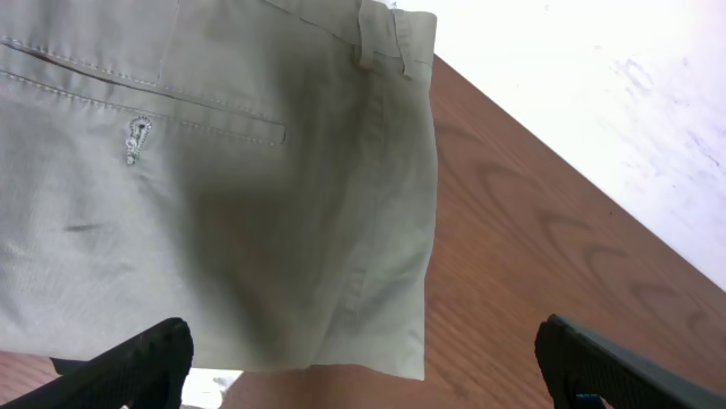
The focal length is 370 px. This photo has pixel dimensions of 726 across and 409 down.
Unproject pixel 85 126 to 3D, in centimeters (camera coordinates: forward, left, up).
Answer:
(17.0, 13.0, 3.7)

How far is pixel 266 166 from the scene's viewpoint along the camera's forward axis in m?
0.201

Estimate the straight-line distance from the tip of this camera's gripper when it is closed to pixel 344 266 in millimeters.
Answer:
123

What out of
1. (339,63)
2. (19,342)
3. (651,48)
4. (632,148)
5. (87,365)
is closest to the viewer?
(87,365)

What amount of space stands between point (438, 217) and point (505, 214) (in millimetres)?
102

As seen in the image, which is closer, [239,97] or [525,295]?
[239,97]

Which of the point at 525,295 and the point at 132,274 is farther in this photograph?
the point at 525,295

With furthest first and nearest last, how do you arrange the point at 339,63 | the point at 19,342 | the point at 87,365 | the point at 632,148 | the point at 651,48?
1. the point at 632,148
2. the point at 651,48
3. the point at 339,63
4. the point at 19,342
5. the point at 87,365

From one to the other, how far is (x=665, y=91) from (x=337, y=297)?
40.7 cm

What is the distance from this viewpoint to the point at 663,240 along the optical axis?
58.6 cm

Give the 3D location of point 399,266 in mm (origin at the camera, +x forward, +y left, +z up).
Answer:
(244, -23, -40)

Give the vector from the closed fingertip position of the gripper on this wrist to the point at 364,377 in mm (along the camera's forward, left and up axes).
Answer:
(268, 0, -137)

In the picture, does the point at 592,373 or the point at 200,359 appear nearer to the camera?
the point at 592,373

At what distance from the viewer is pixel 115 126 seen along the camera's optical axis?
0.570 ft

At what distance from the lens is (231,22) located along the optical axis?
0.634 ft

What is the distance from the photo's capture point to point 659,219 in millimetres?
547

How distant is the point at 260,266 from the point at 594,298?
0.494 metres

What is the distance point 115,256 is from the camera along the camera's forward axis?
0.571 ft

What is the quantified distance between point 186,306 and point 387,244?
0.120 metres

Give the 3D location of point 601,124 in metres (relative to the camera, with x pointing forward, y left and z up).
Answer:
(0.451, -0.292, 0.099)

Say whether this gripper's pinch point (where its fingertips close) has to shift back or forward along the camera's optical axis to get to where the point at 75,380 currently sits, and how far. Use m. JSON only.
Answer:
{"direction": "back", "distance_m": 0.034}

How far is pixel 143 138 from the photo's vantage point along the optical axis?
178 mm

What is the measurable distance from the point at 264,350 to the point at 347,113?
0.145m

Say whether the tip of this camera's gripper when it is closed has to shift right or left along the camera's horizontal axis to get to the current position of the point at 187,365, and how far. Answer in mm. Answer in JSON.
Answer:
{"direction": "left", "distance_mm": 44}

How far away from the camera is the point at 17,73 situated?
0.158 m

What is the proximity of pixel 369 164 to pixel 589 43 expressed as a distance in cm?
30.3

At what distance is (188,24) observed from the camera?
0.607ft
